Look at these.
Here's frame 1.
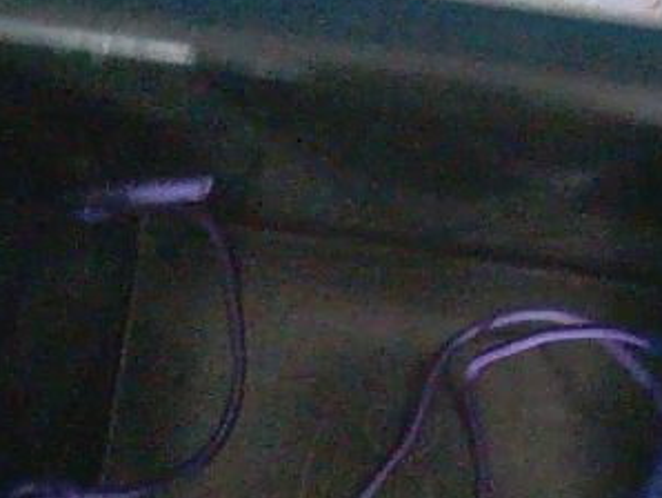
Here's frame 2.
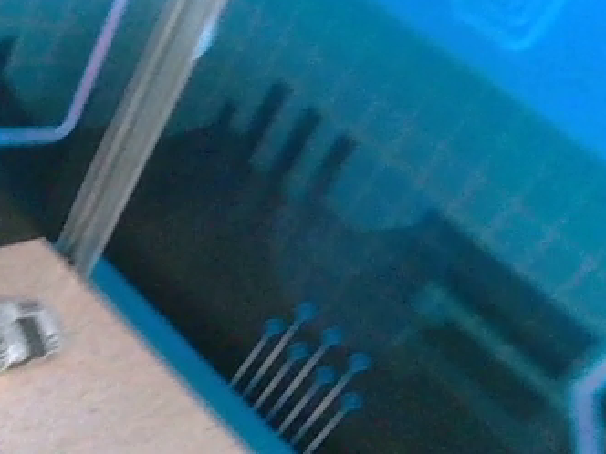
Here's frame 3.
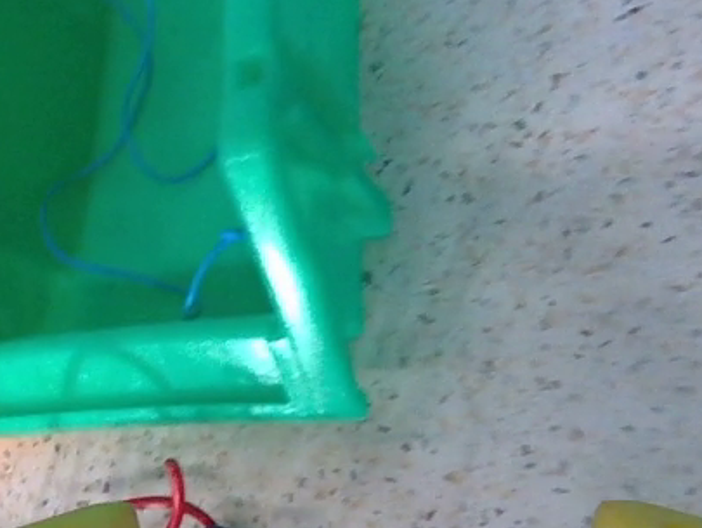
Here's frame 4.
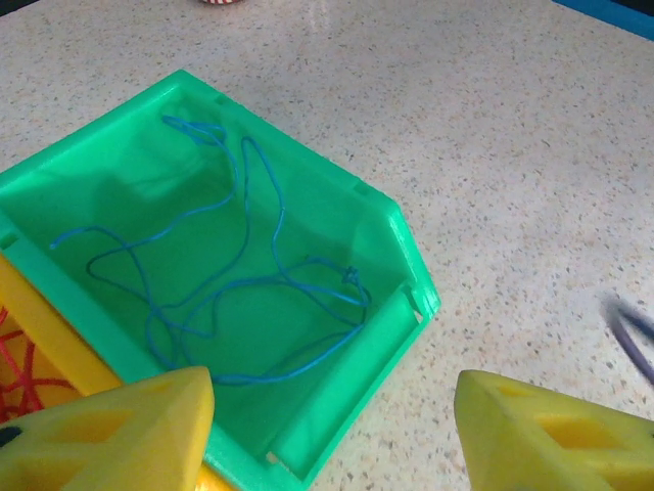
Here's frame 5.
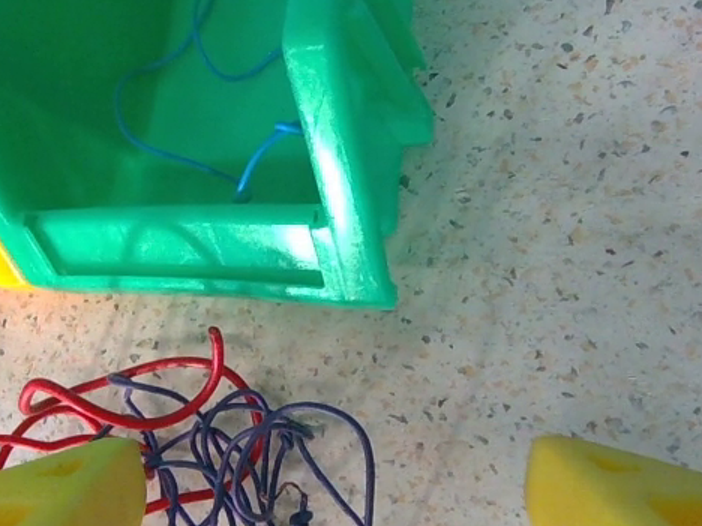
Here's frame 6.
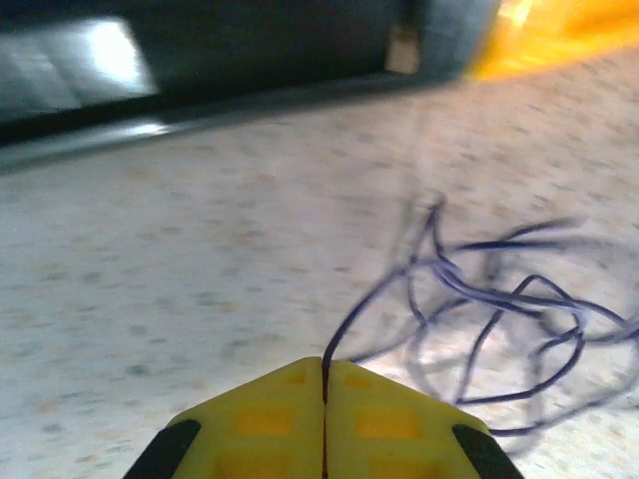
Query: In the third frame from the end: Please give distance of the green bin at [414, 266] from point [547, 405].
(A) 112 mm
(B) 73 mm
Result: (A) 112 mm
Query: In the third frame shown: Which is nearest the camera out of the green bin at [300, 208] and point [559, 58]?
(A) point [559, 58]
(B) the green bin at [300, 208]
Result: (B) the green bin at [300, 208]
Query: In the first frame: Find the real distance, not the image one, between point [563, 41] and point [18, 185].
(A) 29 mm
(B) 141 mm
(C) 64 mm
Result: (C) 64 mm
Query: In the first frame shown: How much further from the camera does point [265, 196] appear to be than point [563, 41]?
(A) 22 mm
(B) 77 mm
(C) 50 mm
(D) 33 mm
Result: (C) 50 mm
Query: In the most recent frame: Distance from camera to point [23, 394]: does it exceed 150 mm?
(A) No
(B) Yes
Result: (A) No
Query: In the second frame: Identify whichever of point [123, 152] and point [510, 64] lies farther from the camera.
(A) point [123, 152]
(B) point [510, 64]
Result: (A) point [123, 152]
